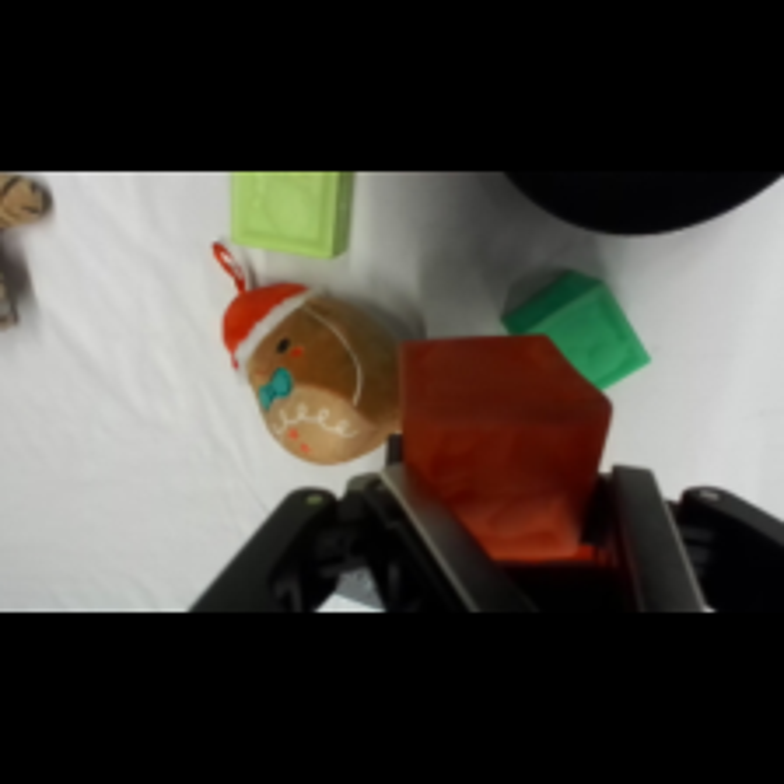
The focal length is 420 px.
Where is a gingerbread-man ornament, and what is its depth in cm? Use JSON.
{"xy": [306, 376], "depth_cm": 22.2}
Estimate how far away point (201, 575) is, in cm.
38.3
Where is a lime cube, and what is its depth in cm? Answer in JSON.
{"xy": [292, 211], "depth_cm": 22.2}
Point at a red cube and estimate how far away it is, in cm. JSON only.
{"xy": [505, 446], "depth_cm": 11.2}
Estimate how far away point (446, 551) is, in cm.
8.0
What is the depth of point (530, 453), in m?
0.113
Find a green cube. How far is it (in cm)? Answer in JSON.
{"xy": [582, 327], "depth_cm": 23.3}
